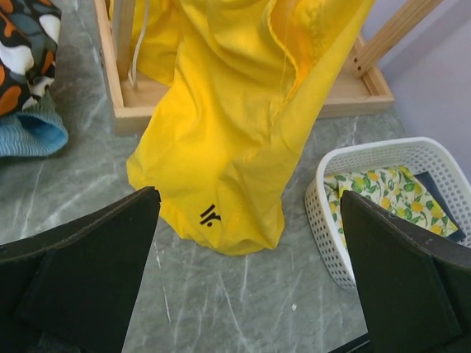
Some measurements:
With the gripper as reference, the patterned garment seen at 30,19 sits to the left.
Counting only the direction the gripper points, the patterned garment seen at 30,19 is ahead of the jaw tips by 242 millimetres.
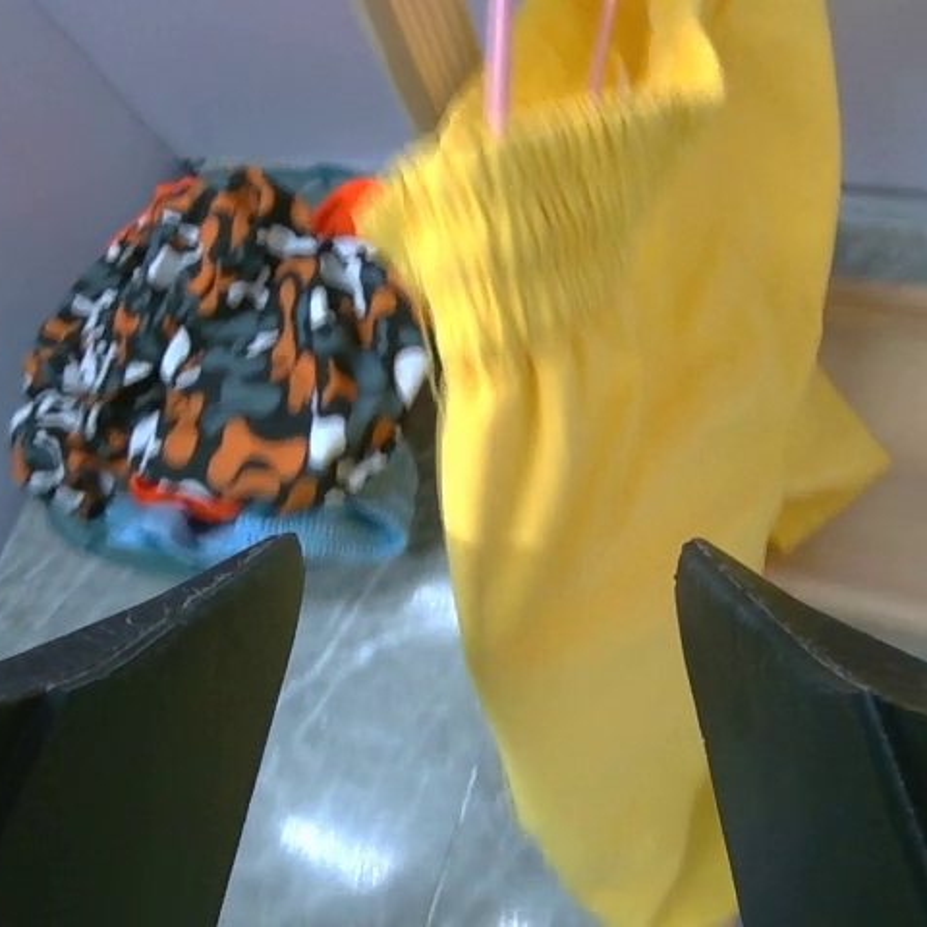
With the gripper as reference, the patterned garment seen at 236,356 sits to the left.
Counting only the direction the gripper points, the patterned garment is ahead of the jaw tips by 307 millimetres.
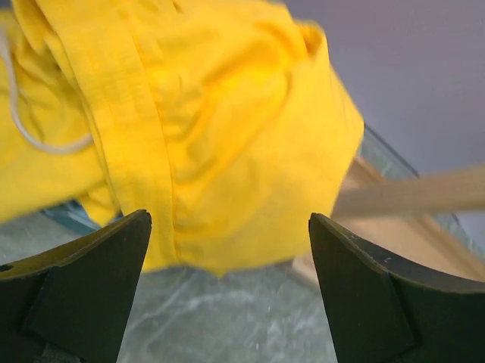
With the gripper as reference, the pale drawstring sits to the left.
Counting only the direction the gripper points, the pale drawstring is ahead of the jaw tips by 90 millimetres.
